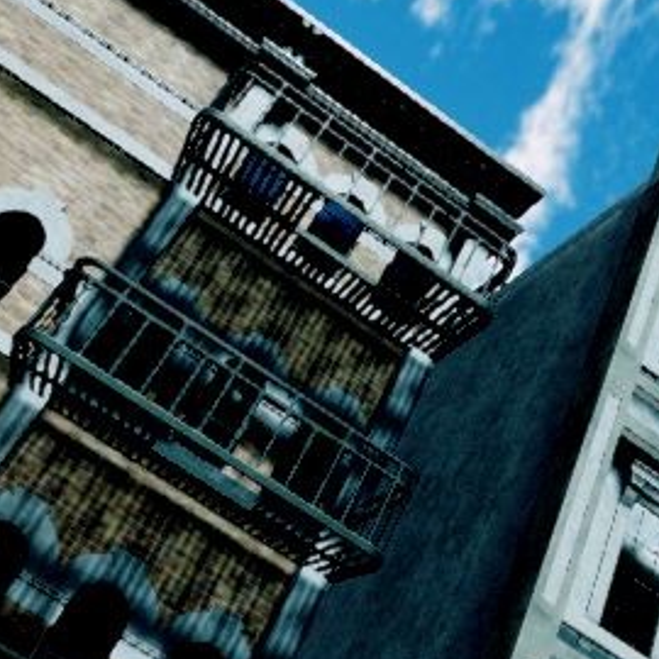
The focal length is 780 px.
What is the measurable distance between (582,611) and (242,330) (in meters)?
4.16

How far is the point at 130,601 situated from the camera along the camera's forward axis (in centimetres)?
641

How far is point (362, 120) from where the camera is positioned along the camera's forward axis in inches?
377

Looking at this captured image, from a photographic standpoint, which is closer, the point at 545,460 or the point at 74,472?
the point at 74,472

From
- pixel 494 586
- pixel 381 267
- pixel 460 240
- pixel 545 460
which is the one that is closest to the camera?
pixel 494 586

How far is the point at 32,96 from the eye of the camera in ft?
26.1

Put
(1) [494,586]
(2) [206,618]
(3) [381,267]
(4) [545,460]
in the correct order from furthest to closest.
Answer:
(3) [381,267] → (4) [545,460] → (1) [494,586] → (2) [206,618]

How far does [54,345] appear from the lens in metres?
5.62

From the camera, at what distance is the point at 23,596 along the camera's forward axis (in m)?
6.10

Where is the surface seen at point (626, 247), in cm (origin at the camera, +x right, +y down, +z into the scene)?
(356, -96, 962)

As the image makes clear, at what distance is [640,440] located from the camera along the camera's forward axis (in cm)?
792

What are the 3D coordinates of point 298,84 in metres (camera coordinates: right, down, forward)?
(-0.36, -2.79, 9.14)

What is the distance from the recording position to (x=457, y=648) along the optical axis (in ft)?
24.3

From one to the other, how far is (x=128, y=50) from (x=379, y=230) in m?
3.69

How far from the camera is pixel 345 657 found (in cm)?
956

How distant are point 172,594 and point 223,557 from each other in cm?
56

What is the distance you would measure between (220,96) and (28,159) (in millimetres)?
2064

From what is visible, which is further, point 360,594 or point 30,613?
point 360,594

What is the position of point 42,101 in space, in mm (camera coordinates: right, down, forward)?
(-2918, -2298, 7983)

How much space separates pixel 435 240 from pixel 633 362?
2.58m

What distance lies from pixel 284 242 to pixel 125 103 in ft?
7.54

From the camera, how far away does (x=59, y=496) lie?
6.53 metres

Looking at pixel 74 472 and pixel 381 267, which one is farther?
pixel 381 267
